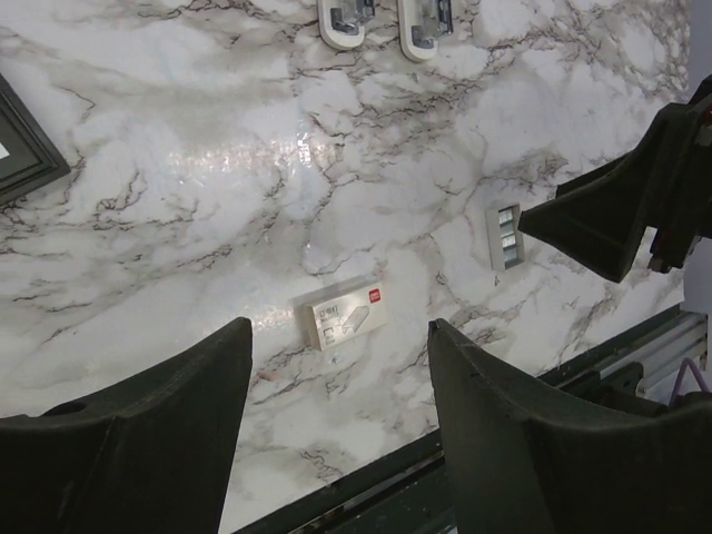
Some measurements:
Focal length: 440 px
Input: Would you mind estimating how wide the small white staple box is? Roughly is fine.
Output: 3 centimetres
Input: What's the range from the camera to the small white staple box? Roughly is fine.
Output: 28 centimetres
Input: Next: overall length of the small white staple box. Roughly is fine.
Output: 5 centimetres
